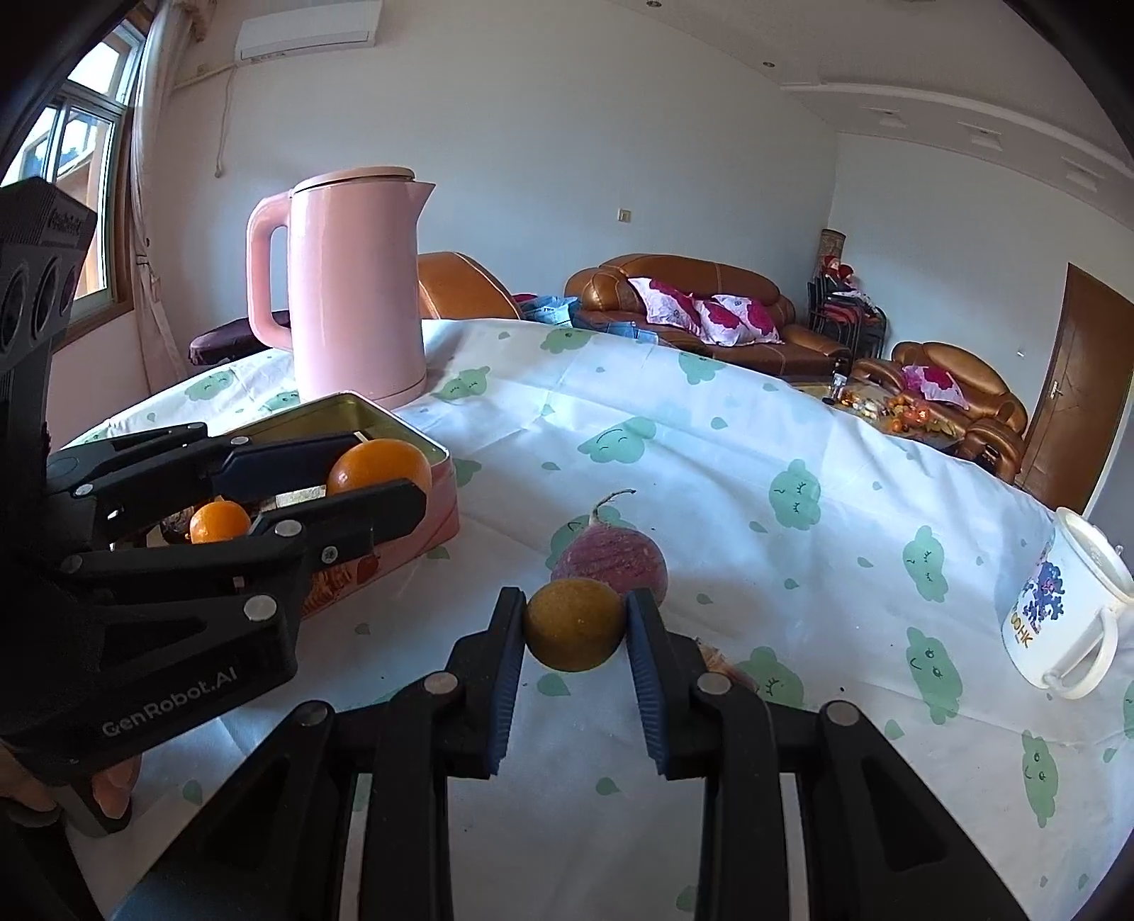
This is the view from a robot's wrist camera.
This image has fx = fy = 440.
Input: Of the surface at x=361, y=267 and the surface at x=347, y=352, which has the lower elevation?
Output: surface at x=347, y=352
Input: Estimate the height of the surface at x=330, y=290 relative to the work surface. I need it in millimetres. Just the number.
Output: 114
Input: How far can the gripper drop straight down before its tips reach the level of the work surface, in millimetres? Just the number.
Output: 58
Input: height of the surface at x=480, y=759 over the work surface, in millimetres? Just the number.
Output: 83
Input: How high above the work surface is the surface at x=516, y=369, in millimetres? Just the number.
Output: 23
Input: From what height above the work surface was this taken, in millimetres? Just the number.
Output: 160
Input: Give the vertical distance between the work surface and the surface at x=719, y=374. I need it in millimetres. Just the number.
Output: 55
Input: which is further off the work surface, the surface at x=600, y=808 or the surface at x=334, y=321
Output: surface at x=334, y=321
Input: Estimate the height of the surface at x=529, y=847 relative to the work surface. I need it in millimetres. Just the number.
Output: 0
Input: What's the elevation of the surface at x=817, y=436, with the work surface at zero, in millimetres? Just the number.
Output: 39
